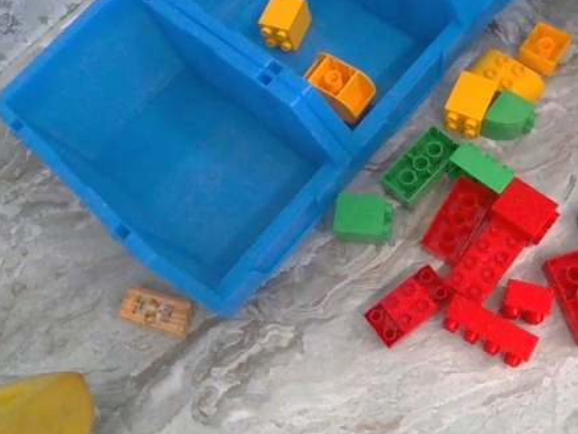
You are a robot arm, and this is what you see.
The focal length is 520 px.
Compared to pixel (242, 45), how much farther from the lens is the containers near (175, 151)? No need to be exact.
12 centimetres.
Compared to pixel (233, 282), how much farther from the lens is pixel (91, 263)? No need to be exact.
10 centimetres.
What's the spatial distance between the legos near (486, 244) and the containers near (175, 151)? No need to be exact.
29 centimetres.
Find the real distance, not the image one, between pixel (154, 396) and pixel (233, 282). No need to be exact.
13 centimetres.
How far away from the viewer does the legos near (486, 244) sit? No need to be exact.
38 centimetres.
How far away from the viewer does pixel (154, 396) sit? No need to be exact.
43 centimetres.
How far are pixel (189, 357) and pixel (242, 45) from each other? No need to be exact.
25 centimetres.
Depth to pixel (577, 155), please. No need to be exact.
40 centimetres.
